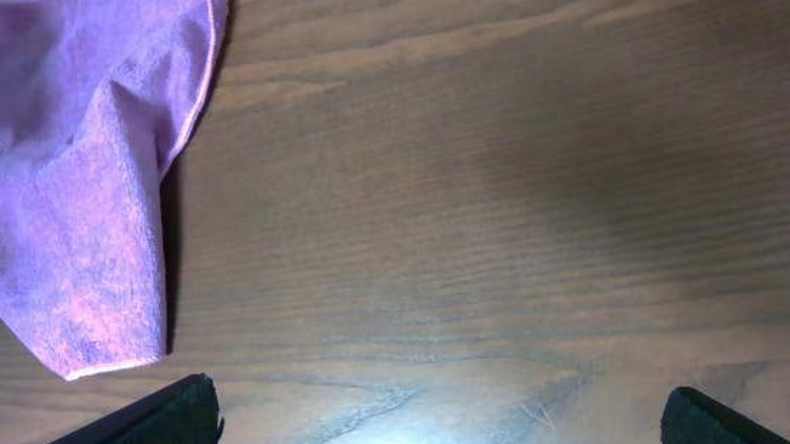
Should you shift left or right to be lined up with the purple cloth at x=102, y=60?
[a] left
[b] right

[a]

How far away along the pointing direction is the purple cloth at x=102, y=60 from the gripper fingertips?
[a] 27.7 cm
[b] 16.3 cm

[a]

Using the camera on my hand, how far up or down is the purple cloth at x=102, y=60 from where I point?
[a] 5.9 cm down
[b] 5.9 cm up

[b]

